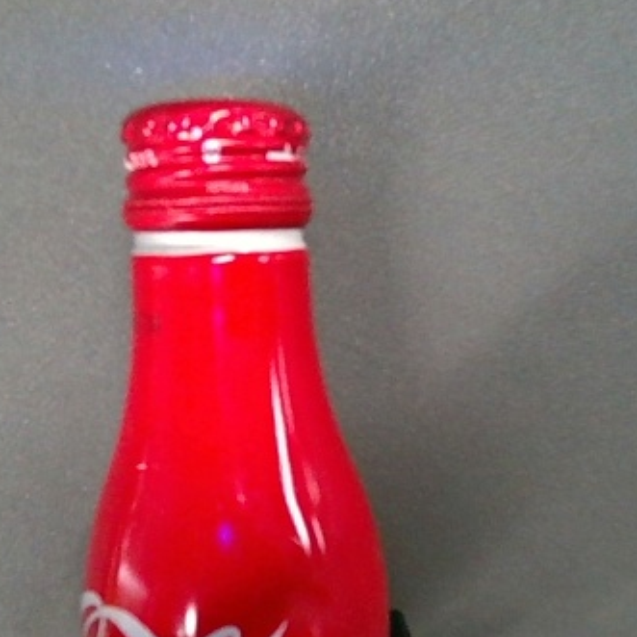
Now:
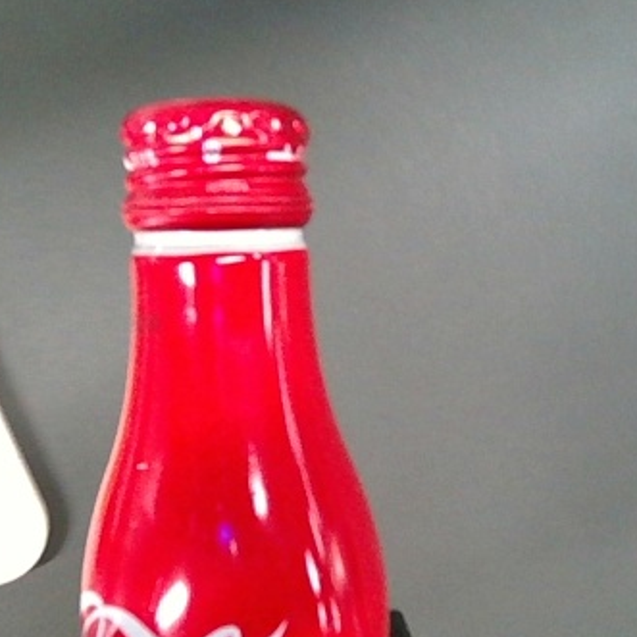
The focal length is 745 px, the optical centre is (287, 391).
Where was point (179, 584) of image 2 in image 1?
moved
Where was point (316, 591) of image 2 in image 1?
moved
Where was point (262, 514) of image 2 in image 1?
moved
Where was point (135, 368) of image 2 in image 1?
moved
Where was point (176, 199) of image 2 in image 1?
moved
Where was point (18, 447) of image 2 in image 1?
out of view
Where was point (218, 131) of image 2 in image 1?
moved
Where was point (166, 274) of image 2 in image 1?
moved
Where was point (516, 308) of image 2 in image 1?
out of view
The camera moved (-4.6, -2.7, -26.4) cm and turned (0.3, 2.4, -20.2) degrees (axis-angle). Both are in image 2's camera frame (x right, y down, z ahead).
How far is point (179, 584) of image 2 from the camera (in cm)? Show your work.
Match in image 1: it moved, so can't triangulate
Estimated depth ~ 9.7 cm
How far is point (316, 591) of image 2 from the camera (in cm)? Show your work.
Match in image 1: it moved, so can't triangulate
Estimated depth ~ 10.0 cm
